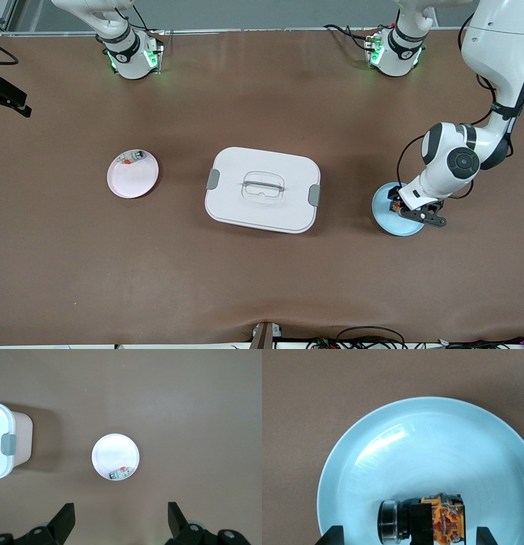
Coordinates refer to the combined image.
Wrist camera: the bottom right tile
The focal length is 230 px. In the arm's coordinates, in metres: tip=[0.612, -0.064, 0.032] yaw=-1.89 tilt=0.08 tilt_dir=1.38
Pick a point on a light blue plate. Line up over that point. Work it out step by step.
Light blue plate: at (428, 440)
Where the gripper would land: (410, 537)
Error right in the picture ≈ 0.013 m
Error up in the picture ≈ 0.071 m
Picture right, in the arm's axes = (cos(yaw), sin(yaw)) = (cos(-1.89), sin(-1.89)) = (-0.314, -0.949)
Picture up, in the arm's axes = (-sin(yaw), cos(yaw)) = (0.949, -0.314)
Move = error right × picture right + error up × picture up = 0.013 × (-0.314, -0.949) + 0.071 × (0.949, -0.314) = (0.063, -0.035) m
Target = tip + move = (0.612, -0.064) + (0.063, -0.035) = (0.675, -0.099) m
Length of the move = √(0.063² + (-0.035)²) = 0.072 m
Lined up before moving (within 0.02 m)? 0.072 ≥ 0.02, so no
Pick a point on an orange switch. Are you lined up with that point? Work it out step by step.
Orange switch: at (422, 522)
Where the gripper would land: (410, 537)
Error right in the picture ≈ 0.009 m
Error up in the picture ≈ 0.011 m
Picture right, in the arm's axes = (cos(yaw), sin(yaw)) = (cos(-1.89), sin(-1.89)) = (-0.314, -0.949)
Picture up, in the arm's axes = (-sin(yaw), cos(yaw)) = (0.949, -0.314)
Move = error right × picture right + error up × picture up = 0.009 × (-0.314, -0.949) + 0.011 × (0.949, -0.314) = (0.008, -0.012) m
Target = tip + move = (0.612, -0.064) + (0.008, -0.012) = (0.620, -0.076) m
Length of the move = √(0.008² + (-0.012)²) = 0.014 m
Lined up (within 0.02 m)? 0.014 < 0.02, so yes
